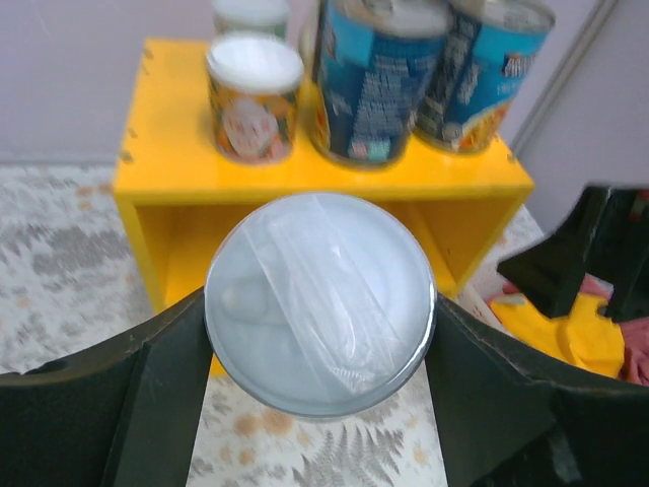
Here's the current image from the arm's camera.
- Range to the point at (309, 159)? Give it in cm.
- around 32.5 cm
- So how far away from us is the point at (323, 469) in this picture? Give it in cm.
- around 49.0 cm
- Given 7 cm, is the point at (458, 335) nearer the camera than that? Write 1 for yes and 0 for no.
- 0
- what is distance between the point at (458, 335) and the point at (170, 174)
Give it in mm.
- around 255 mm
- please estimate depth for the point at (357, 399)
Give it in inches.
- around 4.5 in
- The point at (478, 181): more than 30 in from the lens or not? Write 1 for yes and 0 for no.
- 0
